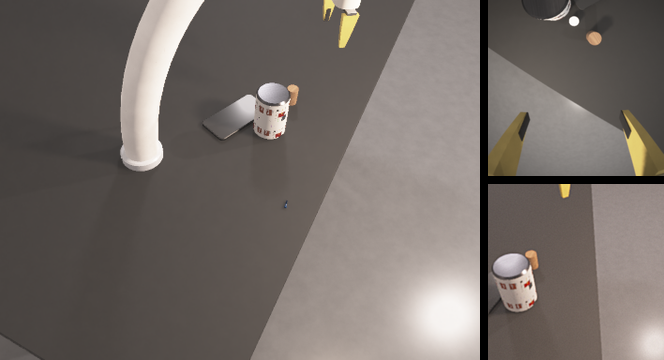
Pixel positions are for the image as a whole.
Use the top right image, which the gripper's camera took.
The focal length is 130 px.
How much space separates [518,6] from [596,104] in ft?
1.090

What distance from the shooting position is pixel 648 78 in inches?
13.54

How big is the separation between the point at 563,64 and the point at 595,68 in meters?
0.080

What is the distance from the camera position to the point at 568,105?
1.368m

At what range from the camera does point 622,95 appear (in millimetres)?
370

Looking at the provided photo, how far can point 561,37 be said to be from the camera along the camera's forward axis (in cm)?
29.2

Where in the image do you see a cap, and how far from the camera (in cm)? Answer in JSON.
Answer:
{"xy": [574, 21], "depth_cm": 25.7}

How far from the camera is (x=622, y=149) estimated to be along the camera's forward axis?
1.784 meters

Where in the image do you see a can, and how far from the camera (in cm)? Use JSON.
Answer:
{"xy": [546, 6], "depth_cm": 16.6}

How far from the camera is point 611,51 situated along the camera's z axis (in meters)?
0.310

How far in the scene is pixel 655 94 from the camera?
0.370m

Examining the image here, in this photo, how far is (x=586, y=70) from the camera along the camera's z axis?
0.332 m

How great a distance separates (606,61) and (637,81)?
11.2 centimetres

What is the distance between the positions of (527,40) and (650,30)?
0.307 m

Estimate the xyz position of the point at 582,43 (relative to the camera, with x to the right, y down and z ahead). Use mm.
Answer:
(15, -104, 300)

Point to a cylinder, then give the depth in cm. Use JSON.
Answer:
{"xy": [593, 37], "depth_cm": 25.4}

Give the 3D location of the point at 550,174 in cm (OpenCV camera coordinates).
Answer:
(-48.0, 165.9, 214.8)
